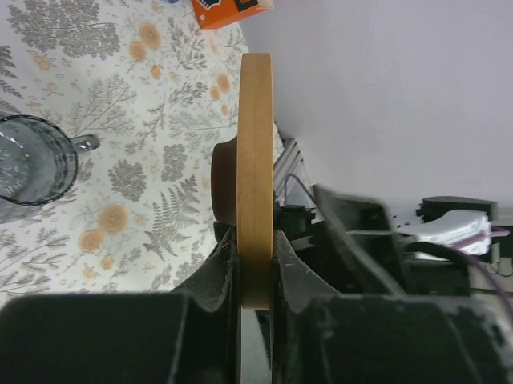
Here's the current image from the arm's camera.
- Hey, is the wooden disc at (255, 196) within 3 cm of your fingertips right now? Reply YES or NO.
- NO.
